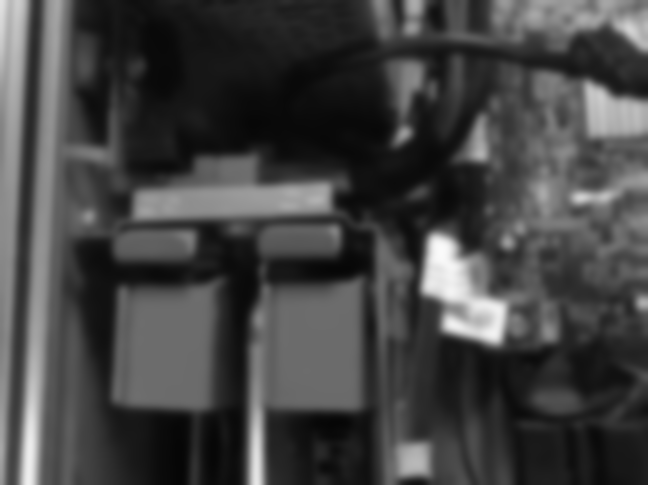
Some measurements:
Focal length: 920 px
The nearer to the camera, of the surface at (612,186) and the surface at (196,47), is the surface at (196,47).
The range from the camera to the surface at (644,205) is 0.321 meters.
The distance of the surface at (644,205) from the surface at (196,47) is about 0.167 meters.
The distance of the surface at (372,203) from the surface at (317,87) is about 0.039 meters.
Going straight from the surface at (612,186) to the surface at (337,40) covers 0.126 meters.
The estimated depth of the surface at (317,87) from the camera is 0.275 meters.
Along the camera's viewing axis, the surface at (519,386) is 0.320 meters out.
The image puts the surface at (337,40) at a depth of 0.250 meters.
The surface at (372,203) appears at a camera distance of 0.273 meters.
